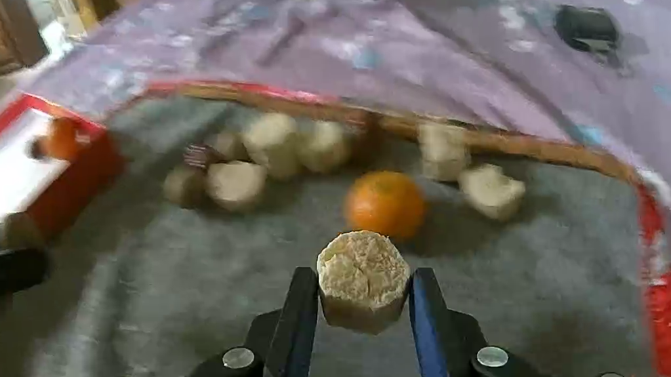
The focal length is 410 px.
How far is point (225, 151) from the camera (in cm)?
21.6
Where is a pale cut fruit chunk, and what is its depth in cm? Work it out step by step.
Position in the image: (363, 287)
Opposite edges: (352, 330), (370, 231)
Apparent size = √((370 - 352)² + (330 - 231)²) = 101 px
Actual size ≈ 3.0 cm
Depth = focal length · actual size / apparent size = 410 · 3.0 / 101 = 12.2 cm
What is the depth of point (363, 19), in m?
0.348
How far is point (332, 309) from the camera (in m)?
0.113
